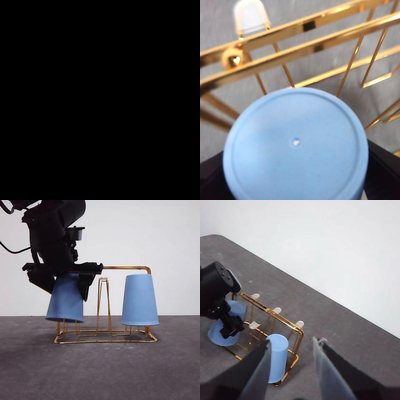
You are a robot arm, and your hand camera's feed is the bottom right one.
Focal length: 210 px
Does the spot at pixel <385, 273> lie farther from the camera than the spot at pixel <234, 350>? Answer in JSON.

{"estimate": true}

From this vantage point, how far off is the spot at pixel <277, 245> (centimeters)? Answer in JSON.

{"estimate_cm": 98.6}

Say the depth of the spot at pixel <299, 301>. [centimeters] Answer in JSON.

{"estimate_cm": 88.9}

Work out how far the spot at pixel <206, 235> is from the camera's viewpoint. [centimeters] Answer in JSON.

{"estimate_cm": 116.6}

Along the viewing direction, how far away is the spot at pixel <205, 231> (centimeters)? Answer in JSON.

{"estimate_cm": 116.1}

